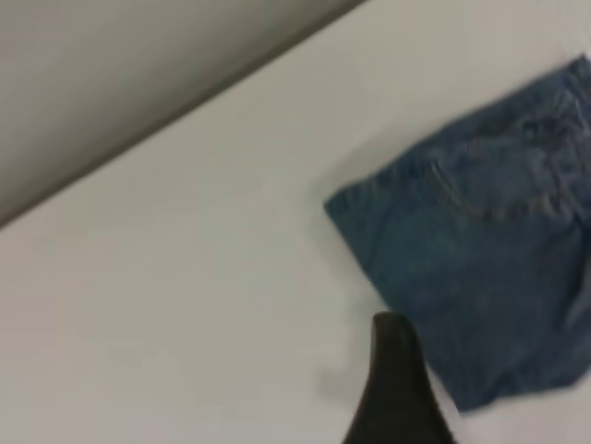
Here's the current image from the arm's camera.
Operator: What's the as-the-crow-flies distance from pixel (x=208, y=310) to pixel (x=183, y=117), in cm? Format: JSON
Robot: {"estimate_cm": 20.9}
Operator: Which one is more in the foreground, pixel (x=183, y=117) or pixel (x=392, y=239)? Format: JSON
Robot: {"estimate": "pixel (x=392, y=239)"}
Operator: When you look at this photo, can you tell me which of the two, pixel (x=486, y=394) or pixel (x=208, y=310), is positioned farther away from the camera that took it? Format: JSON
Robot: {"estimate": "pixel (x=208, y=310)"}
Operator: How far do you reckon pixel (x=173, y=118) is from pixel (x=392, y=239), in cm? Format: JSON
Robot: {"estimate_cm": 29.7}
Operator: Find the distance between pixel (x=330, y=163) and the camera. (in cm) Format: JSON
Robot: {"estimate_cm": 57.2}
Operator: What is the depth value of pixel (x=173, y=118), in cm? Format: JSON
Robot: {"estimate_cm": 65.2}
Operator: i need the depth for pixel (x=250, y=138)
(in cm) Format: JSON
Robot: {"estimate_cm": 59.0}
